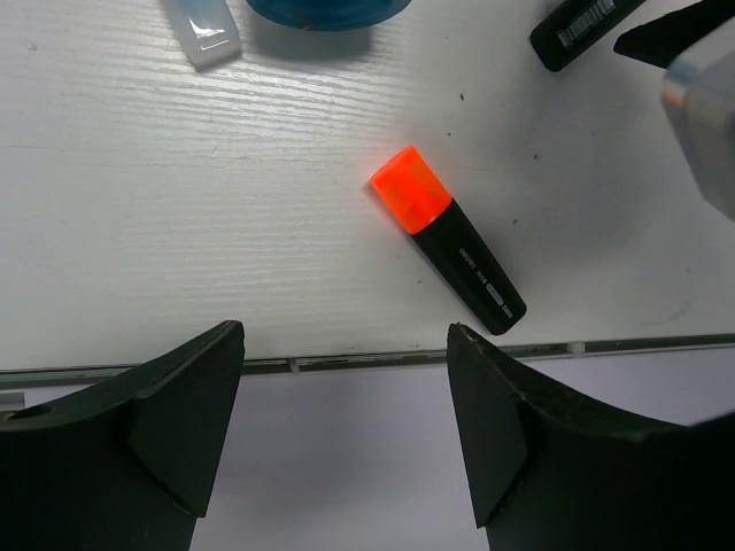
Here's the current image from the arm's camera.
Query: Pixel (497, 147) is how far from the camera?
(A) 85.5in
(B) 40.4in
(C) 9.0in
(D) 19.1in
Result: C
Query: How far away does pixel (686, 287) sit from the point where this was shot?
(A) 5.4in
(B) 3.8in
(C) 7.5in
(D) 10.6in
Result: D
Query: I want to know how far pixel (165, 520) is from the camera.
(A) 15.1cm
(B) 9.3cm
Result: B
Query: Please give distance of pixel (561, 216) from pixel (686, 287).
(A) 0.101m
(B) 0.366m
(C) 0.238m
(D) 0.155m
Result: A
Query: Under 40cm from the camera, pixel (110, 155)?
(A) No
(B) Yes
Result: B
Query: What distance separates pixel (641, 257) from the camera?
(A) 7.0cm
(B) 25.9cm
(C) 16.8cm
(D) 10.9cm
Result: B
